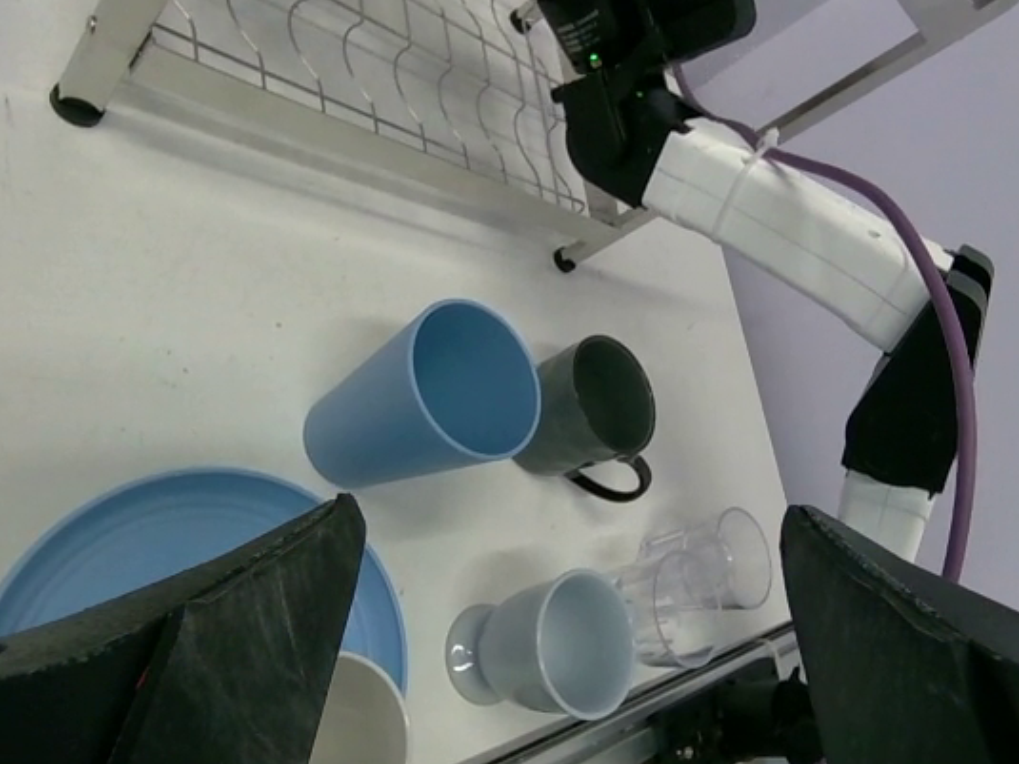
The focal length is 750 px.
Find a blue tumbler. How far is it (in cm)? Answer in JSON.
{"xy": [446, 399], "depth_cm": 44.7}
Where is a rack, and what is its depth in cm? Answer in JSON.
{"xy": [383, 69], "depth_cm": 57.1}
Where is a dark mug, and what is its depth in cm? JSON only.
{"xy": [599, 412], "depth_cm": 55.3}
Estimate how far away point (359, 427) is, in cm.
39.4
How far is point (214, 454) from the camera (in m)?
0.399
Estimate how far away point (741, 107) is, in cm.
98.2
